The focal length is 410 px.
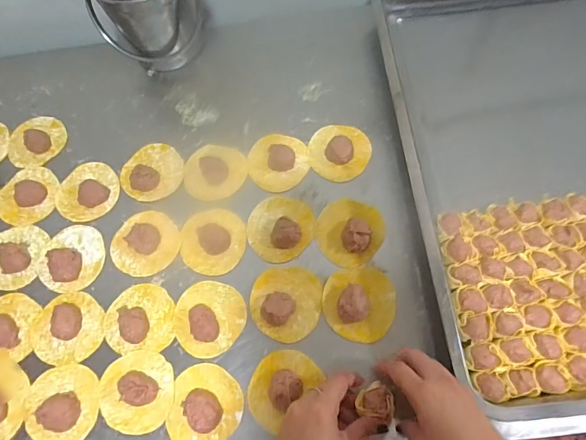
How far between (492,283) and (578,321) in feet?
0.274

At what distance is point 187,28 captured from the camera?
0.592 m

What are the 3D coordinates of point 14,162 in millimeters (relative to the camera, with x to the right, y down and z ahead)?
(-382, -80, 568)

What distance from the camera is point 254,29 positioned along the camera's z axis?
64.5cm

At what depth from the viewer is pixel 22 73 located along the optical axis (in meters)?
0.630

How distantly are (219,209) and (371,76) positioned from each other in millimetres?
284

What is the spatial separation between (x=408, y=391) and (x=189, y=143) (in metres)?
0.402

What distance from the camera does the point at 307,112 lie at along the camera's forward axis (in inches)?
22.30

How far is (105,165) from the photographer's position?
1.822ft

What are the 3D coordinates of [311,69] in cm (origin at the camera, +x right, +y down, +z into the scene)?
(2.7, -21.6, 59.7)

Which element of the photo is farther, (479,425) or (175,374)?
(175,374)

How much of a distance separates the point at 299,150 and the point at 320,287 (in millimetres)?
184

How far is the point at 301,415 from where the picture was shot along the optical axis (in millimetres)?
356

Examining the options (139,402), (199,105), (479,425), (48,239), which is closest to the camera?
(479,425)

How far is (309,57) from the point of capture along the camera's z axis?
60.7cm

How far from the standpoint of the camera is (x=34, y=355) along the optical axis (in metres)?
0.465

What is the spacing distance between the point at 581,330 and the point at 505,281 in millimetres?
80

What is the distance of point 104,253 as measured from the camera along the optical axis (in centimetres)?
51.1

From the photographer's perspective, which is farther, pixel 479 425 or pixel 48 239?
pixel 48 239

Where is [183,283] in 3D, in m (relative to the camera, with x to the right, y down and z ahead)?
(-0.128, 0.075, 0.488)

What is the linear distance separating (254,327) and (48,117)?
0.426 m

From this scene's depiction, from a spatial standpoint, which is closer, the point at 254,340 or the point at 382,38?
the point at 254,340

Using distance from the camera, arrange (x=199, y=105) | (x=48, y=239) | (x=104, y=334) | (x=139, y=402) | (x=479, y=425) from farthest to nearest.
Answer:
(x=199, y=105) → (x=48, y=239) → (x=104, y=334) → (x=139, y=402) → (x=479, y=425)
